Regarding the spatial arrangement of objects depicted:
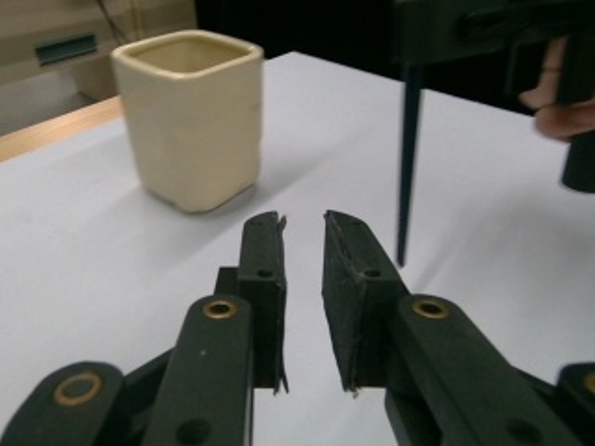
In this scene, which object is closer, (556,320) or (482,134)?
(556,320)

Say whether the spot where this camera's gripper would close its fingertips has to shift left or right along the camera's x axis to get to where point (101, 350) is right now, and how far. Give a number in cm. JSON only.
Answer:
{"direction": "left", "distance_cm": 10.5}

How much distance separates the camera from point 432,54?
0.159 m

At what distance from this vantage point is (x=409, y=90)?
0.173 m

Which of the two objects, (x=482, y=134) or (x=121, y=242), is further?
(x=482, y=134)

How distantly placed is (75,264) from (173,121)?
0.376 feet

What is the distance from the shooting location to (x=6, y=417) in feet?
0.580

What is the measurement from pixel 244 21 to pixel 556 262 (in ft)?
4.303

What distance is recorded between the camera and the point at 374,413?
196 mm

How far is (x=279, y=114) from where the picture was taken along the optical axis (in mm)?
447

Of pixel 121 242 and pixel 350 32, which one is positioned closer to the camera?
pixel 121 242

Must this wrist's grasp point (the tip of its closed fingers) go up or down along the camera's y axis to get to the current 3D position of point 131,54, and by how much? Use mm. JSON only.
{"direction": "up", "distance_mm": 122}

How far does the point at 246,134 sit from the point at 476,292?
0.184 meters

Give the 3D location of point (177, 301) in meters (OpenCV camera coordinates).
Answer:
(-0.073, 0.048, 0.238)

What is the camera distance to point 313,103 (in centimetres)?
47.4

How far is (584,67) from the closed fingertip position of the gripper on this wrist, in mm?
142

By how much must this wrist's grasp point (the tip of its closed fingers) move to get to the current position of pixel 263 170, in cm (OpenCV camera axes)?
(-3.0, -5.4, 24.2)

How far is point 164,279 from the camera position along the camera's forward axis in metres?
0.250

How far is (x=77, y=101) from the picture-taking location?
1827 mm

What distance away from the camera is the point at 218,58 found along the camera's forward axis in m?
0.299

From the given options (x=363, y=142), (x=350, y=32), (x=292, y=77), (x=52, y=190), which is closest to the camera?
(x=52, y=190)

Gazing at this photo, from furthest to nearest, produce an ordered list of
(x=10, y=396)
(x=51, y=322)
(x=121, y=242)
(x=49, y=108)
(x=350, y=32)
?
(x=49, y=108), (x=350, y=32), (x=121, y=242), (x=51, y=322), (x=10, y=396)

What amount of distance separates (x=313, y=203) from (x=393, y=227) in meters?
0.063

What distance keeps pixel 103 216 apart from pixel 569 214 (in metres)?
0.359

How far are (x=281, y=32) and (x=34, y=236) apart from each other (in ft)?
3.837

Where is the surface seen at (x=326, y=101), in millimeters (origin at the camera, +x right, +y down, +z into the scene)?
(32, -143, 479)

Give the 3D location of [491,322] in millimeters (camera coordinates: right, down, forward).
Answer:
(112, 58, 244)
